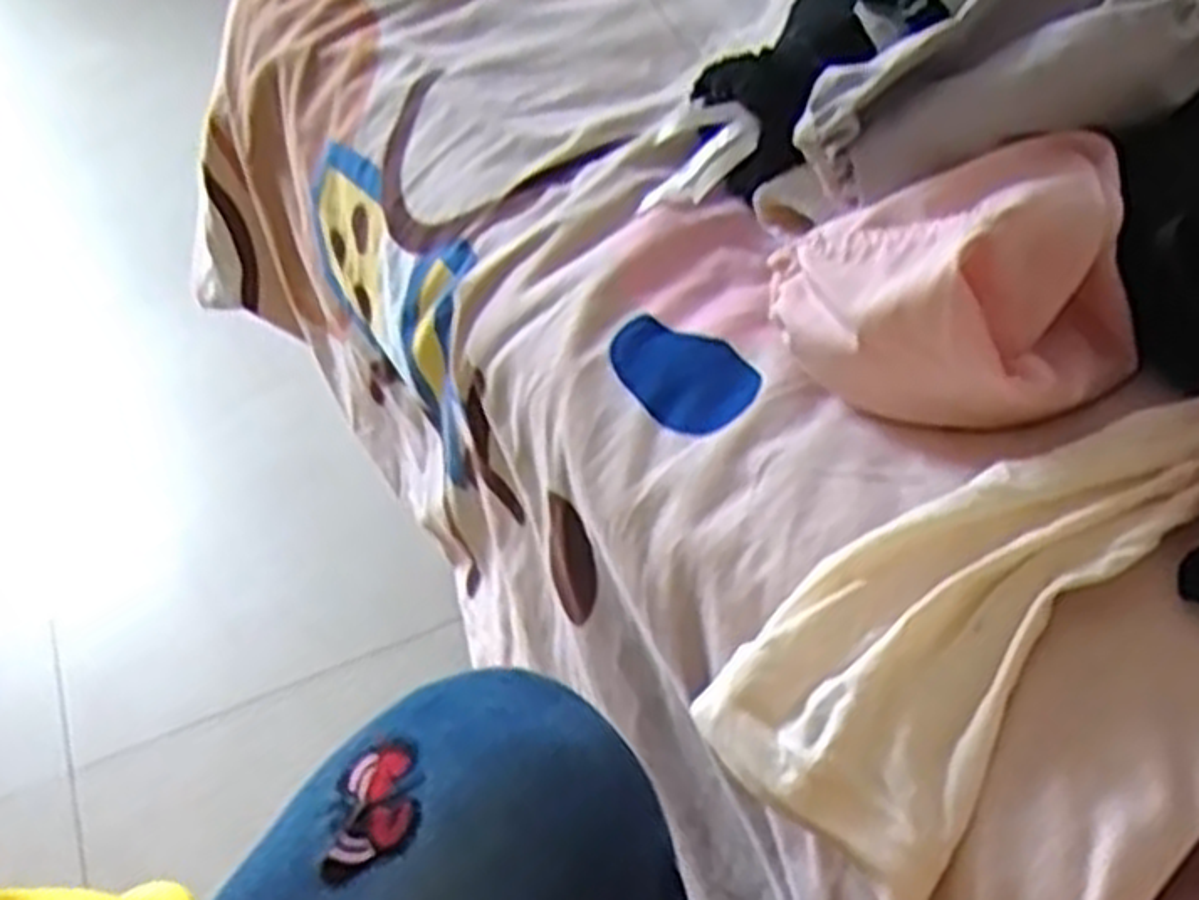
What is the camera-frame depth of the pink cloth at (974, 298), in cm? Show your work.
Opposite edges: (770, 289), (1125, 289)
True span across the view ≈ 11.0 cm
Span in the image = 1125 − 770 = 355 px
Focal length ≈ 1200 px
Depth = focal length × true span ÷ span in the image = 1200 × 11.0 ÷ 355 = 37.2 cm
